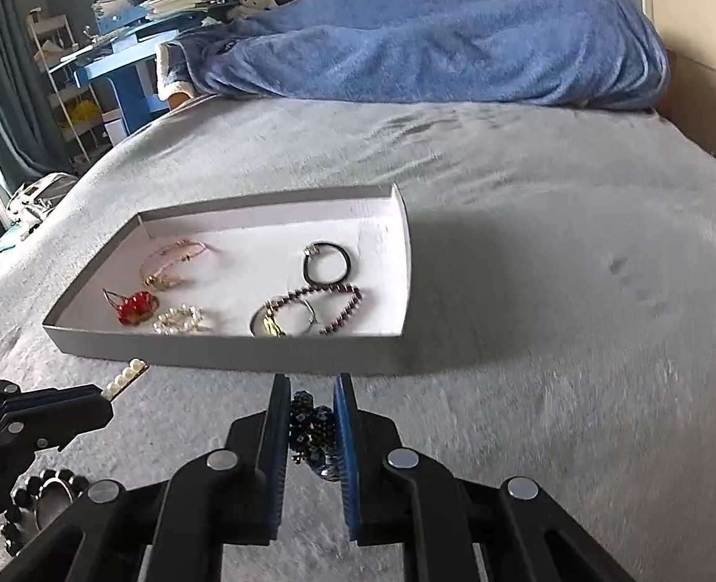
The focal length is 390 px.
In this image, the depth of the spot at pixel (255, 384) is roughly 23.4 cm.
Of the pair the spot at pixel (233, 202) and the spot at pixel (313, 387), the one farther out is the spot at pixel (233, 202).
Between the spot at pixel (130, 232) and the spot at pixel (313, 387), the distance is 29.2 cm.
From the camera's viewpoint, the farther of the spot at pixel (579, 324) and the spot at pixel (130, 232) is the spot at pixel (130, 232).
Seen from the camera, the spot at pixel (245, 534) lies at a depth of 6.2 cm.
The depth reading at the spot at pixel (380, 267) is 31.2 cm.
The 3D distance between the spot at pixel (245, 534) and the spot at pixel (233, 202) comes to 35.4 cm.
